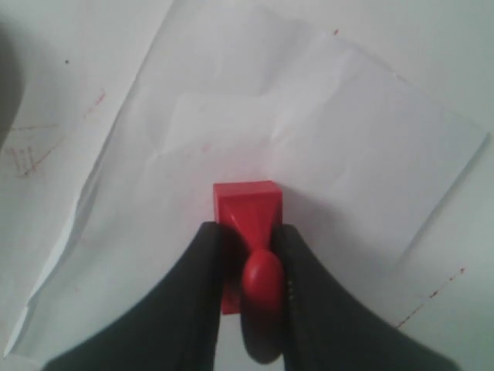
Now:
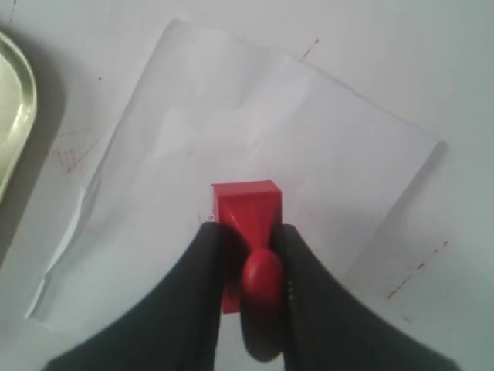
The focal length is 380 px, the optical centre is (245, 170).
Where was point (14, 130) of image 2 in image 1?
out of view
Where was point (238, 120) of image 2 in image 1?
[259, 107]
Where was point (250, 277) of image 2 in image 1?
moved
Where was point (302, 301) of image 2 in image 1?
on the gripper
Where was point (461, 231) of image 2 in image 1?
out of view
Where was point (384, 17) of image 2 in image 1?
out of view
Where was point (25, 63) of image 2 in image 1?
out of view
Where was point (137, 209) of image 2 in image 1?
[121, 222]
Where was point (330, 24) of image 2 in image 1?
out of view
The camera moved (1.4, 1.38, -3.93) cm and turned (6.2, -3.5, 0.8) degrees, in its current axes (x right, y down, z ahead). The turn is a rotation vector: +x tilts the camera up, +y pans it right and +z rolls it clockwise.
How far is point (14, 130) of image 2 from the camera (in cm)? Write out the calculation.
Same point in image 1: out of view, so can't triangulate
Depth: about 14.6 cm
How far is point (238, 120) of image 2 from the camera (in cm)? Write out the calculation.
Same point in image 1: (259, 107)
Lens distortion: small
Without the rotation = (259, 107) rotated by (-6.2, 3.5, -0.8) degrees = (281, 148)
Disparity in x = 281 - 238 = 43 px
Pixels from centre = 281 - 245 = 36 px
Depth = (focal length * move right - pixels from centre * move ahead) / disparity = (380 * 1.4 - 36 * (-3.93)) / 43 = (532 - (-141.48)) / 43 = 673.48 / 43 = 15.7 cm
